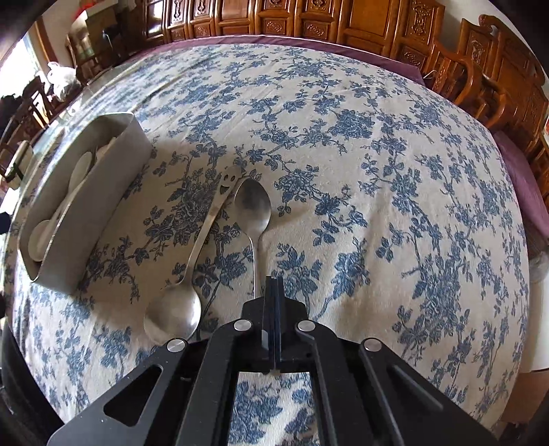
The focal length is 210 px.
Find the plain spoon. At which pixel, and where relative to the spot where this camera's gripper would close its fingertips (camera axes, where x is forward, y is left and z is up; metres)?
(253, 206), offset (0.042, 0.017, 0.057)

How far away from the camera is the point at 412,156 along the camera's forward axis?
197 millimetres

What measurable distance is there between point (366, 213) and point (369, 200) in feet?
0.047

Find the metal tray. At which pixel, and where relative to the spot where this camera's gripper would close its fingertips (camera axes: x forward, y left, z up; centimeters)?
(103, 192), offset (2.5, 16.6, 7.4)

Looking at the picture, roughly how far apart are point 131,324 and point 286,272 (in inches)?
5.30

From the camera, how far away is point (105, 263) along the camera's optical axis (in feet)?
0.503

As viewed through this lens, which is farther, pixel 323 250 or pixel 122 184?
pixel 122 184

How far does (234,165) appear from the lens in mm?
191

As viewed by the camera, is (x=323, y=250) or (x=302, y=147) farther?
(x=302, y=147)

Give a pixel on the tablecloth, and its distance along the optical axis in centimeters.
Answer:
(343,137), 20.5 centimeters

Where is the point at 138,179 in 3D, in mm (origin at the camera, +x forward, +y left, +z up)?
(191, 145, 56)

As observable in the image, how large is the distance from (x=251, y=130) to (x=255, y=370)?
0.218 meters

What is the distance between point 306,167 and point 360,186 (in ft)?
0.173

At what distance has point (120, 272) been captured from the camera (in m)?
0.150

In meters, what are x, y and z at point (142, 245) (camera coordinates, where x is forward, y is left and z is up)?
(0.160, 0.115, -0.012)

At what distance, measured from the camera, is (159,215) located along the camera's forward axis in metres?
0.171

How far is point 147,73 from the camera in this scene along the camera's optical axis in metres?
0.347

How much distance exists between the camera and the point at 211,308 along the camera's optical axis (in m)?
0.139

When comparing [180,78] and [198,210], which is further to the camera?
[180,78]

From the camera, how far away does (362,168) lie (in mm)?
187
